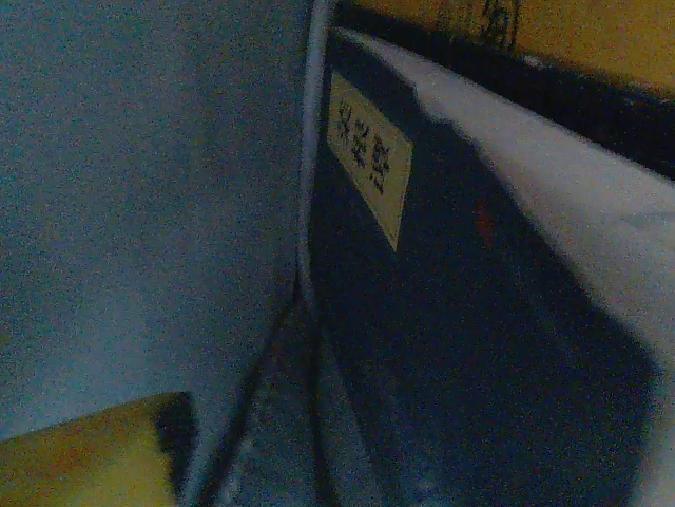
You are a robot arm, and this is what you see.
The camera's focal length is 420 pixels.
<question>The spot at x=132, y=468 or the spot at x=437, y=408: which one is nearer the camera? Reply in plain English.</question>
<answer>It looks like the spot at x=132, y=468 is nearer.</answer>
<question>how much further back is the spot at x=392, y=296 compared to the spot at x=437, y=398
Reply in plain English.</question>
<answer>2.5 cm.</answer>
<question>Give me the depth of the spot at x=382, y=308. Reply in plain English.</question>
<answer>Its depth is about 14.1 cm.</answer>
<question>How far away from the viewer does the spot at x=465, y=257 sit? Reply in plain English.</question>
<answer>Somewhere near 9.2 cm.</answer>
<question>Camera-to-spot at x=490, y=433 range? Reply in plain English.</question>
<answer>Somewhere near 8.6 cm.</answer>
